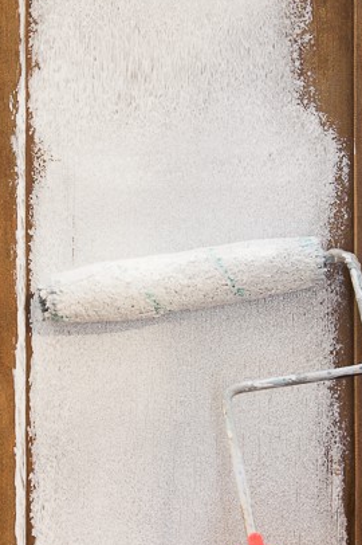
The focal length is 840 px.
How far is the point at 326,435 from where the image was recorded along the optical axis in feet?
1.83

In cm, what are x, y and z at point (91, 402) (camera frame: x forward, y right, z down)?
(55, -6, 9)

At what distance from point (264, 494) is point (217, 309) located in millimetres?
128

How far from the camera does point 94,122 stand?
0.56 metres

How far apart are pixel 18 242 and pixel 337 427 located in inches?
9.6

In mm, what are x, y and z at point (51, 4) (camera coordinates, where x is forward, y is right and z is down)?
(564, -86, -177)

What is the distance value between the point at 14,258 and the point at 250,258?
151mm

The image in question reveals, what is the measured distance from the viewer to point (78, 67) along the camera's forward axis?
1.85 ft

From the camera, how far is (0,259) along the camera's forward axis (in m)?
0.54

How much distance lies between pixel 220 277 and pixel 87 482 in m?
0.16

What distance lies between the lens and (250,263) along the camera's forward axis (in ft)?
1.73

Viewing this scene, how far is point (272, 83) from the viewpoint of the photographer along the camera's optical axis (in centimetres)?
57

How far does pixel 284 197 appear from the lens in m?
0.57

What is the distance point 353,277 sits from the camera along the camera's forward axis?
543 mm

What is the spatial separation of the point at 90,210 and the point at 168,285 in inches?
3.1

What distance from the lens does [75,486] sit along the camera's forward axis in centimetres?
54

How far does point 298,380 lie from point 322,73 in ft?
0.70

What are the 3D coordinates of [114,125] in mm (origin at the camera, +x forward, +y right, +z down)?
(563, -44, -98)
